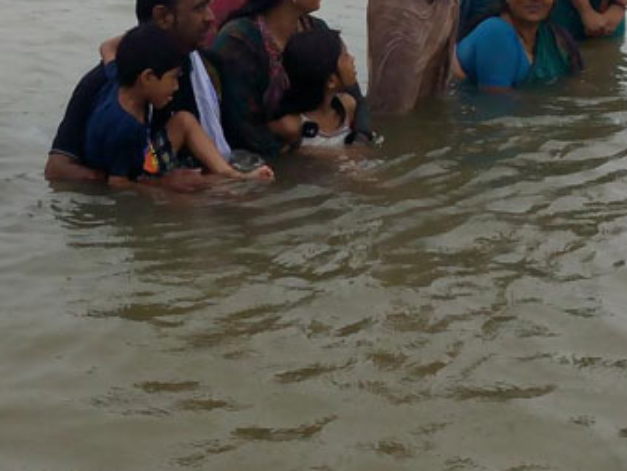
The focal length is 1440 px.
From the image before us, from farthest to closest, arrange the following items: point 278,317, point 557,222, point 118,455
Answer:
point 557,222 → point 278,317 → point 118,455

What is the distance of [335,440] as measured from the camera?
11.8 feet

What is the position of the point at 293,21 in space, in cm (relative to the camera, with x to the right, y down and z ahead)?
(-9, -90, 601)

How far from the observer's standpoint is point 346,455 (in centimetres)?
352

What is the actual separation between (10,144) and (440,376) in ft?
10.7

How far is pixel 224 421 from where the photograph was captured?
12.2 feet

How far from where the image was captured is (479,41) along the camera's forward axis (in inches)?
278

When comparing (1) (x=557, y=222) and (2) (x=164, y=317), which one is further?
(1) (x=557, y=222)

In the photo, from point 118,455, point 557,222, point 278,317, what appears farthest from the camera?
point 557,222

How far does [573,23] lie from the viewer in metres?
7.70

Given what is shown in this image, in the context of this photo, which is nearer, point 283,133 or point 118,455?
point 118,455

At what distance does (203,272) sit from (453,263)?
840 mm

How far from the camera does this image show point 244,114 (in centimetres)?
595

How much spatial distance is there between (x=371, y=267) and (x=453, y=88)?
258 centimetres

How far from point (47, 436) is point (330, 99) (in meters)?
2.80

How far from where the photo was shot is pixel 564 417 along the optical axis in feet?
12.2

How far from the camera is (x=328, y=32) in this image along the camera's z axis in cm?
601

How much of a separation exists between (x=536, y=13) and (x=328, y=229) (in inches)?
89.5

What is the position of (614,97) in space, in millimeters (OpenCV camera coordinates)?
(1534, -701, 7300)

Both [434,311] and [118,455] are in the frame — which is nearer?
[118,455]

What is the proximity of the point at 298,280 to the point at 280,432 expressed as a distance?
3.71 ft

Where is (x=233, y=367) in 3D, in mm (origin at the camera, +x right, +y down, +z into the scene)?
(-223, 366, 4038)

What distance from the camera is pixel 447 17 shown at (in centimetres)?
680
